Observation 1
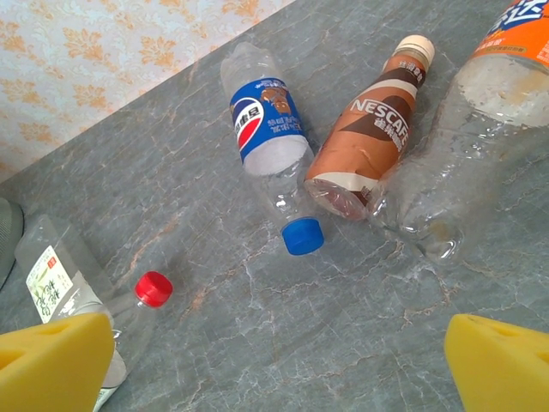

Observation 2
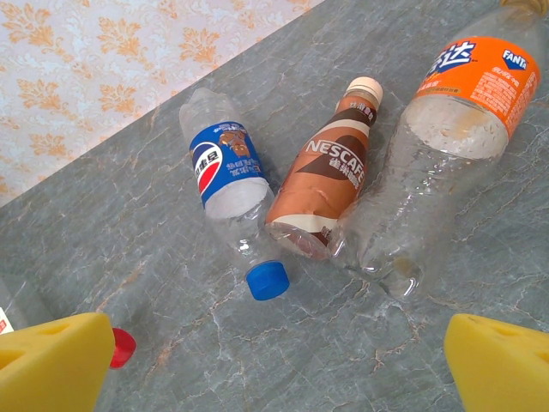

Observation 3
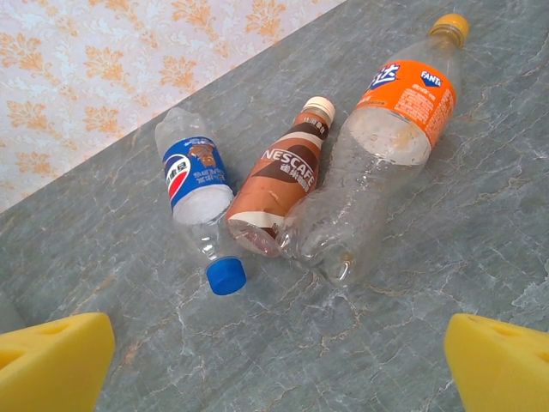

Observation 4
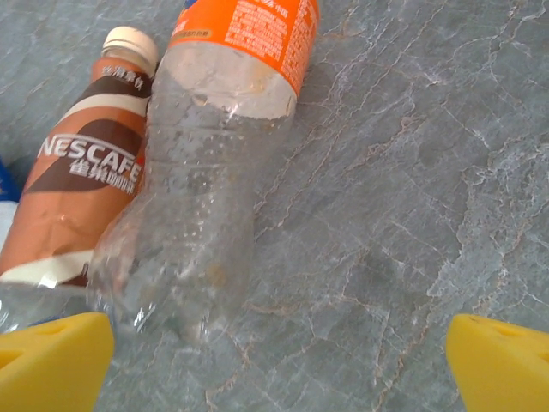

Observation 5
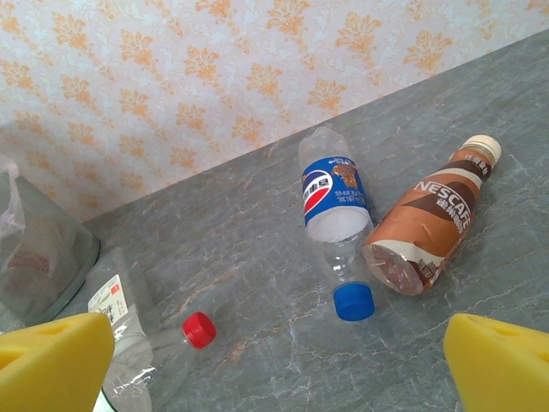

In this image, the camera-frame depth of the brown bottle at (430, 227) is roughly 9.6in.
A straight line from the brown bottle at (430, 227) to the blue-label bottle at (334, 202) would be 3.7in long.
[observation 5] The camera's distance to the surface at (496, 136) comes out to 13.3in.
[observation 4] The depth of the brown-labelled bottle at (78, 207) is 6.2in.
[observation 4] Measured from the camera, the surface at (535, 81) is 6.8in away.
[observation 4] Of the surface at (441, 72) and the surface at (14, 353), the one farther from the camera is the surface at (441, 72).
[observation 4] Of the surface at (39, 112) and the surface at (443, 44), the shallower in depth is the surface at (443, 44).
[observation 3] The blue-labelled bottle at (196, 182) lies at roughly 12.5in from the camera.
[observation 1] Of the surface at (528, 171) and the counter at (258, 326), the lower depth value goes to the surface at (528, 171).
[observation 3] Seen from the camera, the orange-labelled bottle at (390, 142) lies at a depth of 9.2in.
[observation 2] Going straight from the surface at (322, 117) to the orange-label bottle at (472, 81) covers 6.1in.
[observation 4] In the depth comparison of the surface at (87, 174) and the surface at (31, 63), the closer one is the surface at (87, 174).
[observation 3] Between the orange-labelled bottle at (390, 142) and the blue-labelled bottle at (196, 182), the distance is 7.0in.
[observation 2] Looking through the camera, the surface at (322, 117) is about 13.4in away.
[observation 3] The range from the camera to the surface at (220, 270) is 10.6in.
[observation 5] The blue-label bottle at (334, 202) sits 12.4in from the camera.
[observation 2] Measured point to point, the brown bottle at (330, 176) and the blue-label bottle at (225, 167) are 3.9in apart.
